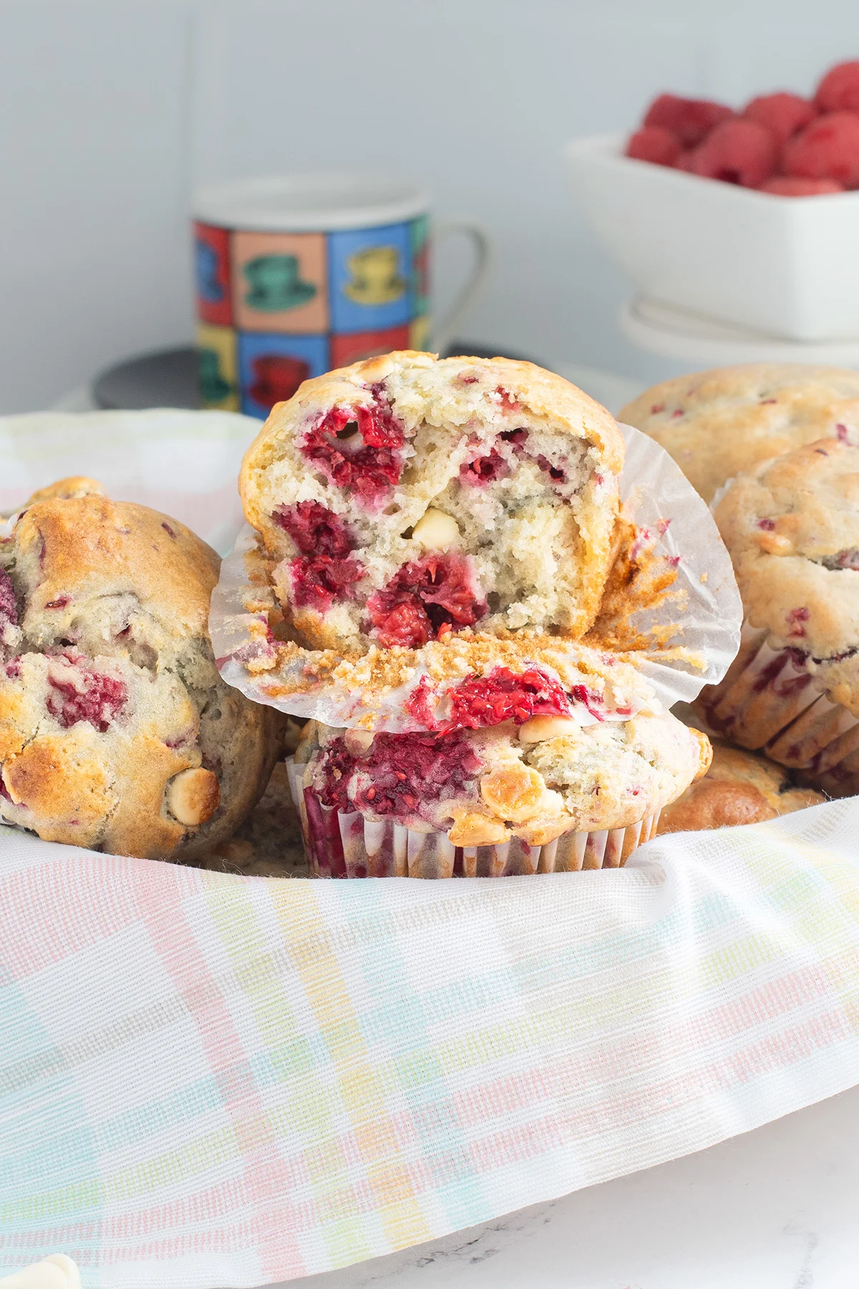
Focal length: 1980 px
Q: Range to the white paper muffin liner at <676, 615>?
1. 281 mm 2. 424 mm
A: 2
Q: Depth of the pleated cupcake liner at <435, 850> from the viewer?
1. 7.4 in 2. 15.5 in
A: 2
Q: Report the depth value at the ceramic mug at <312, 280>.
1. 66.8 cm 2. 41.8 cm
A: 1
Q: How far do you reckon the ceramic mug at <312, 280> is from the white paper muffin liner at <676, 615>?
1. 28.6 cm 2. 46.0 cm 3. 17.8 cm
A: 1
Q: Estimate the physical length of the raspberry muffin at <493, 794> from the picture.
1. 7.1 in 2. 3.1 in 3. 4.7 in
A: 2
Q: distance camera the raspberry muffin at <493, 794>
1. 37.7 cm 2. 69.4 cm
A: 1
